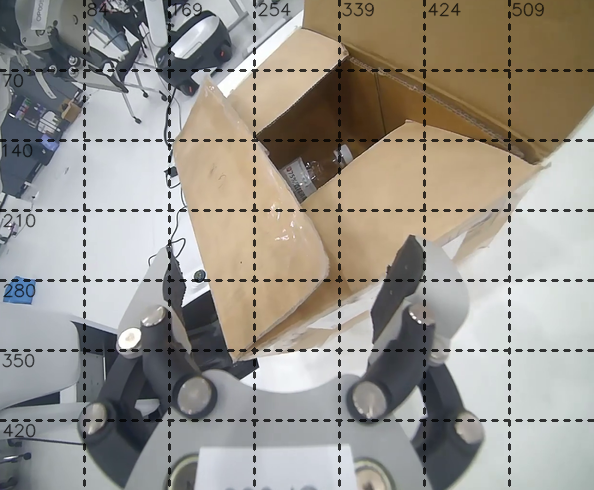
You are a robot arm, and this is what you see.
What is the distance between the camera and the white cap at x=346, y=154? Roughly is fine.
348 mm.

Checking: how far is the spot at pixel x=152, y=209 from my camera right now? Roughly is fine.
1607 mm.

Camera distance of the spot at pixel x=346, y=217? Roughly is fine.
183 mm.

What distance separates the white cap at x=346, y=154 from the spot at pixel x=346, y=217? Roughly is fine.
203 mm.

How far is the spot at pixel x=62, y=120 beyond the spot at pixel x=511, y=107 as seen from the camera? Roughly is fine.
2925 mm.

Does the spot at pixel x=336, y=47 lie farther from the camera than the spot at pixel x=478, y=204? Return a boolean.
True

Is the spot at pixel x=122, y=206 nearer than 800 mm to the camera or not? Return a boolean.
False

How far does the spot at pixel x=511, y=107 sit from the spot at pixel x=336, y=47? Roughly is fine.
176 mm.

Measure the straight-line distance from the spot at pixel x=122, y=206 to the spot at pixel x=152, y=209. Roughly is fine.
421 mm.

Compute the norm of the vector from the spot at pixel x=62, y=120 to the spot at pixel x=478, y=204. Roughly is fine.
4993 mm.

